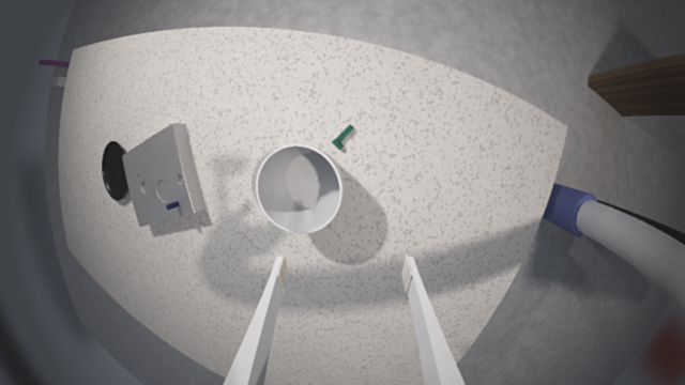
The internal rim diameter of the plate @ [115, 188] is 16cm.
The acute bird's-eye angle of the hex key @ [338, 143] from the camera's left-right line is 46°.
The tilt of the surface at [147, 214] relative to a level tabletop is 0°.
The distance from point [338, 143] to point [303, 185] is 9cm.
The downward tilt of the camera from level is 76°.
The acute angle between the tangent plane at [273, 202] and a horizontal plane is 83°.
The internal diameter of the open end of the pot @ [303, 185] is 11cm.
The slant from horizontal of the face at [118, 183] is 1°.
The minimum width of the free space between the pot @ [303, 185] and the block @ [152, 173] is 18cm.
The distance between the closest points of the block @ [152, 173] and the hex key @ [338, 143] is 28cm.
